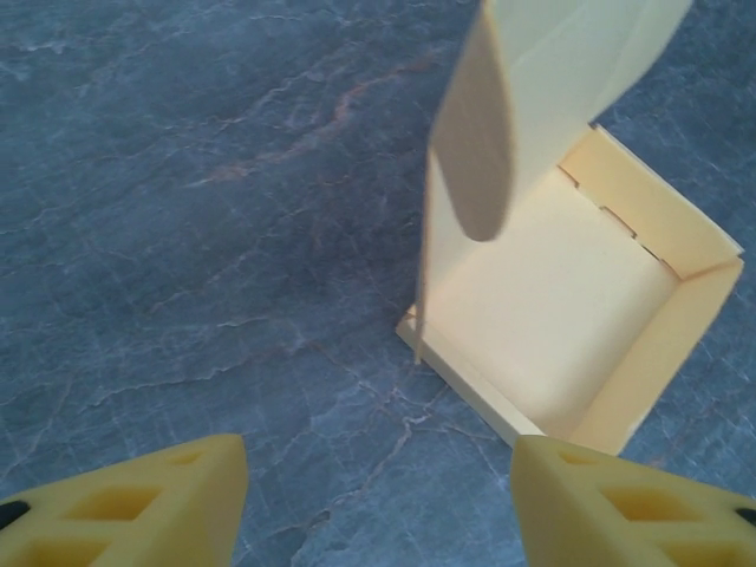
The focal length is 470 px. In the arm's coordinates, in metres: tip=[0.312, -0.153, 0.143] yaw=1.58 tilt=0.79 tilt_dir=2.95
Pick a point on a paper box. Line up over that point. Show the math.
Paper box: pixel (560, 318)
Spot straight below the gripper: (329, 447)
Offset right in the picture ≈ 0.126 m
Offset up in the picture ≈ 0.065 m
Picture right, in the arm's axes = (cos(yaw), sin(yaw)) = (cos(1.58), sin(1.58)) = (-0.009, 1.000)
Picture up, in the arm's axes = (-sin(yaw), cos(yaw)) = (-1.000, -0.009)
Move = offset right · picture right + offset up · picture up = 0.126 · (-0.009, 1.000) + 0.065 · (-1.000, -0.009) = (-0.066, 0.125) m
Target = tip + move = (0.312, -0.153) + (-0.066, 0.125) = (0.246, -0.028) m
Distance to move = √((-0.066)² + 0.125²) = 0.141 m
Lined up before the move (within 0.02 m)? 0.141 ≥ 0.02, so no
